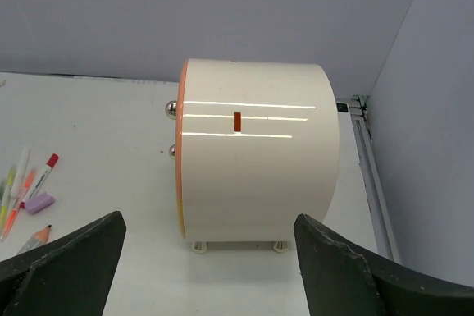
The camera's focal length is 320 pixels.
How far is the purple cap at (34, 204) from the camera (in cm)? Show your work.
Real span: about 4.6 cm
Endpoints: (25, 209), (51, 196)
Span in pixels = sqrt((51 - 25)^2 + (209 - 196)^2) = 29 px
Distance = focal length * real span / span in pixels = 320 * 4.6 / 29 = 50.8 cm
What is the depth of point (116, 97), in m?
0.741
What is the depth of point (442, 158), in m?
0.468
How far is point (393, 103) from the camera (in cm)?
64.0
